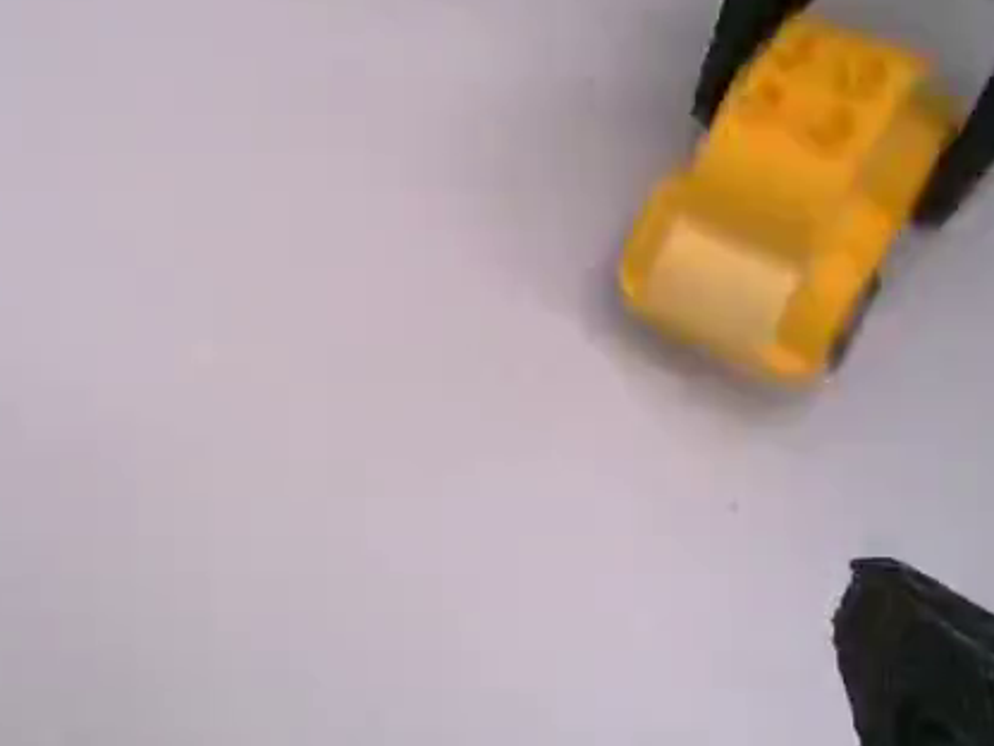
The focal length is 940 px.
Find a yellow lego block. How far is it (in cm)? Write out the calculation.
Pixel: (756, 249)
Endpoints: (708, 348), (864, 36)
Apparent span = sqrt((864 - 708)^2 + (348 - 36)^2) = 349 px
Real span: about 8.3 cm
Distance = focal length * real span / apparent span = 940 * 8.3 / 349 = 22.4 cm
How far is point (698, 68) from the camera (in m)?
0.312
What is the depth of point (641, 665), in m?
0.214
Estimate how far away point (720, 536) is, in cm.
22.9
